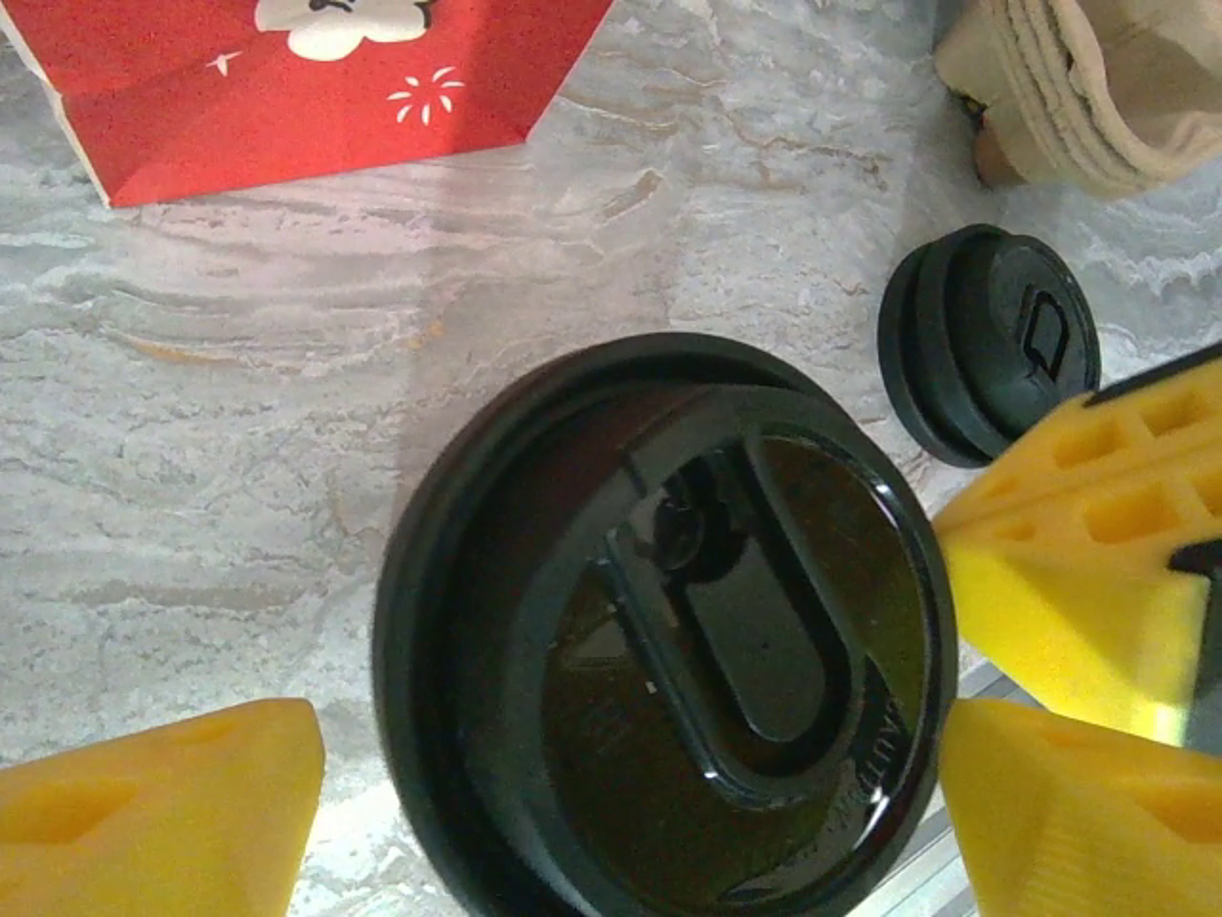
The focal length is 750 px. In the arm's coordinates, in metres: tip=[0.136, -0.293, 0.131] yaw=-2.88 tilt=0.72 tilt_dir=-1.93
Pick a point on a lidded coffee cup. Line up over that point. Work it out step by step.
Lidded coffee cup: pixel (669, 631)
Where the gripper would land: (618, 735)
Error right in the image ≈ 0.006 m
Error up in the image ≈ 0.013 m
Image right, in the arm's axes = (cos(yaw), sin(yaw)) = (cos(-2.88), sin(-2.88)) = (-0.966, -0.259)
Image up, in the arm's axes = (-sin(yaw), cos(yaw)) = (0.259, -0.966)
Move = error right × image right + error up × image up = 0.006 × (-0.966, -0.259) + 0.013 × (0.259, -0.966) = (-0.002, -0.014) m
New position = tip + move = (0.136, -0.293) + (-0.002, -0.014) = (0.134, -0.307) m
Length of the move = √((-0.002)² + (-0.014)²) = 0.014 m
Already lined up (within 0.02 m)? 0.014 < 0.02, so yes
